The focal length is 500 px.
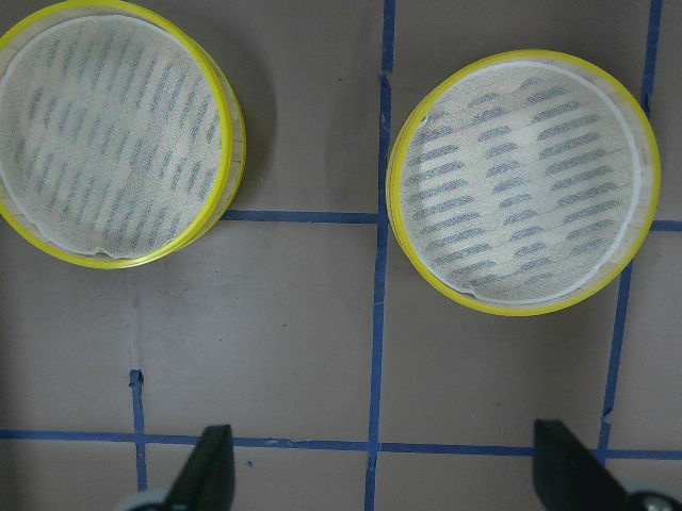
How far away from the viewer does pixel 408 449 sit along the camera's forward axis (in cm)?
51.7

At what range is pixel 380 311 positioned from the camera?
49.3 cm

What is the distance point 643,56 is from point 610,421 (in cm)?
35.5

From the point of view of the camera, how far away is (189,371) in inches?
20.01

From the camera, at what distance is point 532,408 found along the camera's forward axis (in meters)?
0.506

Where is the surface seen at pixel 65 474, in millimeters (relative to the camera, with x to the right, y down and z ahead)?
(-300, 237, 533)

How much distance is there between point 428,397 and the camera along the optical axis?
506 mm

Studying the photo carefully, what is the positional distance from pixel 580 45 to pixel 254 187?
326mm

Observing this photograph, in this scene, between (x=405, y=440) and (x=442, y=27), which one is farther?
(x=405, y=440)

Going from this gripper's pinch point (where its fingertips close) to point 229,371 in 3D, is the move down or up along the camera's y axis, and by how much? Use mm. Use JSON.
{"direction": "down", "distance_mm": 61}

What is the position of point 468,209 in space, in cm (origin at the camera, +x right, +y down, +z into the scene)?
(11.4, -4.2, 45.1)

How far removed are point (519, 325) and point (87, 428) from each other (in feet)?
1.510

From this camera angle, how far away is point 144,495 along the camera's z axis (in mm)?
534

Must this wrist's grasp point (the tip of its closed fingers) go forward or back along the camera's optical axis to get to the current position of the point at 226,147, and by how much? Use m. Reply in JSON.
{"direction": "forward", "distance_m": 0.243}

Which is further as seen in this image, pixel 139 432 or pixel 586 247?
pixel 139 432

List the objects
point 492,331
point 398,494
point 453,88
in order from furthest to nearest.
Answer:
point 398,494, point 492,331, point 453,88

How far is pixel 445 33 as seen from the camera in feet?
1.470

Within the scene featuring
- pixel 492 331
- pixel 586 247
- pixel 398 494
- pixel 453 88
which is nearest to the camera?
pixel 453 88

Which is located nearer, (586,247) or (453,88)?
(453,88)

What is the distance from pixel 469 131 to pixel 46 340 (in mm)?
465

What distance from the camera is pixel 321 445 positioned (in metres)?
0.518

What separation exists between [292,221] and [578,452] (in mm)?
381

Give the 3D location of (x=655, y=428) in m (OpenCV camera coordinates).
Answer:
(0.321, 0.178, 0.506)

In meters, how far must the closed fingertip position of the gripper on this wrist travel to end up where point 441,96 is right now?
0.313

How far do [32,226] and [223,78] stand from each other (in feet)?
0.695

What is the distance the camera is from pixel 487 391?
504 millimetres

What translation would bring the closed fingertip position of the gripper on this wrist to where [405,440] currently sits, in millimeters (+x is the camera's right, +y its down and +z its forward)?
(53, 134, 355)
